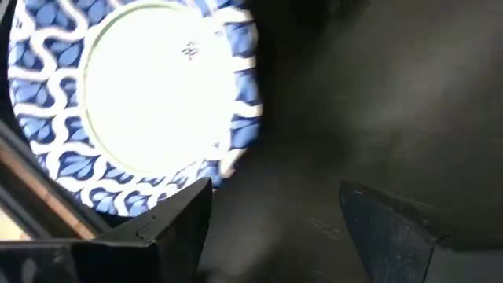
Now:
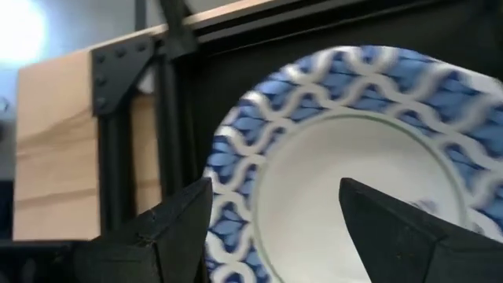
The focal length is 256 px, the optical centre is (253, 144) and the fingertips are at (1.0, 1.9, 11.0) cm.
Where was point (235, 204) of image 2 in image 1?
[75, 151]
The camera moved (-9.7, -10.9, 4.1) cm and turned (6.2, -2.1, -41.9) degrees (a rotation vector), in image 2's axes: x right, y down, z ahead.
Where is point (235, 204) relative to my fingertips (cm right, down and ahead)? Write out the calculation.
In image 1: (75, 151)
Lens distortion: small
Corrected for the turn = (75, 151) rotated by (-6.2, 2.1, 41.9) degrees = (120, 63)
Parallax in y = 63 - 204 = -141 px
Pixels from centre = 63 - 144 = -81 px
Depth = (focal length * move down - pixels from centre * move ahead) / parallax = (256 * (-10.9) - (-81) * 4.1) / (-141) = (-2790.4 - (-332.1)) / (-141) = -2458.3 / (-141) = 17.4 cm
Right of the camera = (x - centre x) * depth / focal length = (235 - 253) * 17.4 / 256 = -1.2 cm
Down from the camera = (y - centre y) * depth / focal length = (204 - 144) * 17.4 / 256 = 4.1 cm
Offset = (right, down, depth) - fingertips = (-1.2, 4.1, 17.4) - (1.0, 1.9, 11.0) = (-2.2, 2.2, 6.4) cm
Would closing now pinch that exact spot? no
